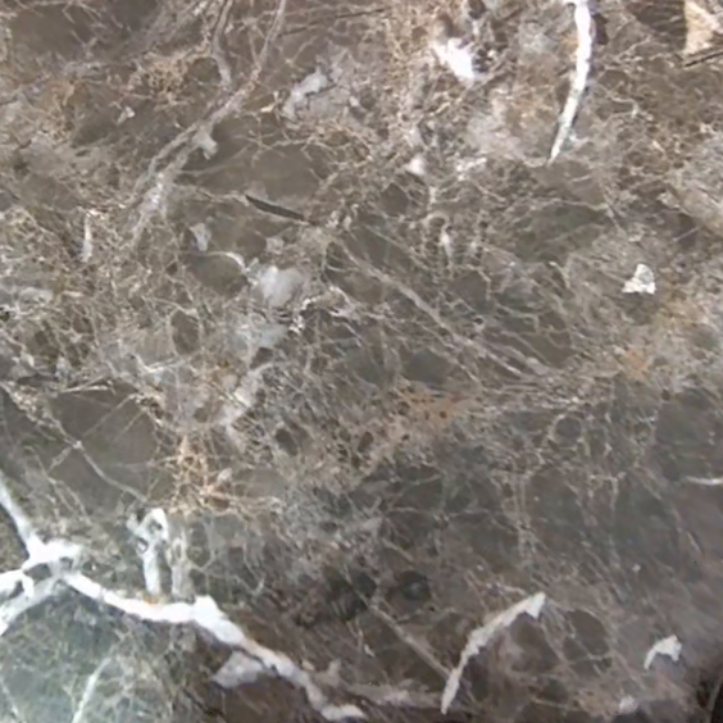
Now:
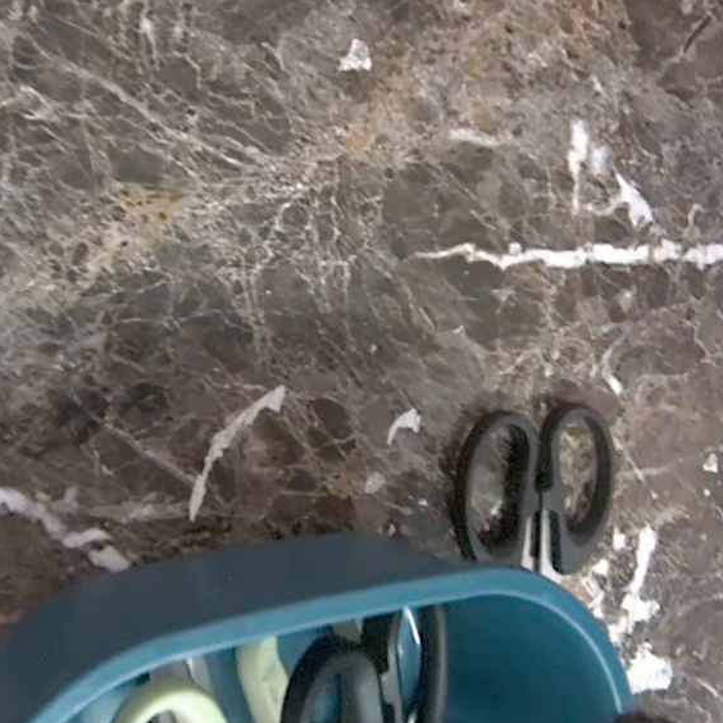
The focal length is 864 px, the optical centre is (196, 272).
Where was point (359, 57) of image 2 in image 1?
[643, 281]
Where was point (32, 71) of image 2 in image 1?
[341, 273]
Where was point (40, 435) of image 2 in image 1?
[312, 606]
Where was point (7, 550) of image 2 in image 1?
[271, 711]
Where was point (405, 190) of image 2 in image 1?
[681, 413]
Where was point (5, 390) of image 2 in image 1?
[286, 560]
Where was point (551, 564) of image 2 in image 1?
out of view
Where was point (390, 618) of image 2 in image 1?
out of view
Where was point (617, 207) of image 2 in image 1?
out of view
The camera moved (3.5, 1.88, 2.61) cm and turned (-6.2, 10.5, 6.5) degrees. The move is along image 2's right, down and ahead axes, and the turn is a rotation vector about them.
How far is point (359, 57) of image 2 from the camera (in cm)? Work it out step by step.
Same point in image 1: (643, 281)
Lens distortion: small, but non-square pixels can throw off triangulation
Estimated depth ~ 24.6 cm
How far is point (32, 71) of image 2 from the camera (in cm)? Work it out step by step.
Same point in image 1: (341, 273)
Lens distortion: small, but non-square pixels can throw off triangulation
Estimated depth ~ 21.4 cm
